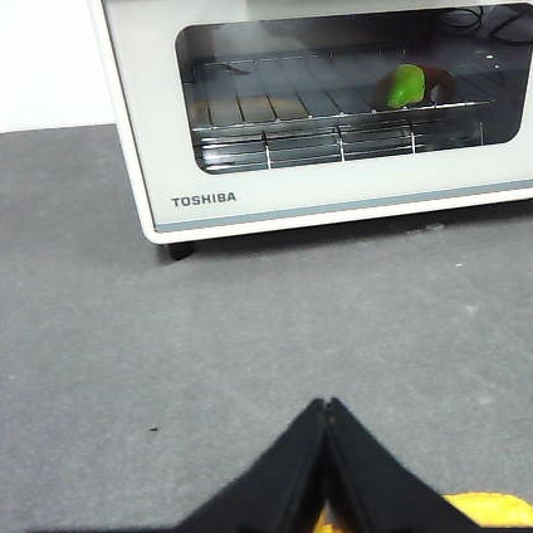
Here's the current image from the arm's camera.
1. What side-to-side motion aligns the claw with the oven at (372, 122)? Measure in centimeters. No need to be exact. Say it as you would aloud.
right three centimetres
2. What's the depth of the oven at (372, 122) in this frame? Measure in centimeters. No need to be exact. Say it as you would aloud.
thirty-seven centimetres
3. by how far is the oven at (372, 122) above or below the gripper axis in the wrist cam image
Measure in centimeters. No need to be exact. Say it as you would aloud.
up five centimetres
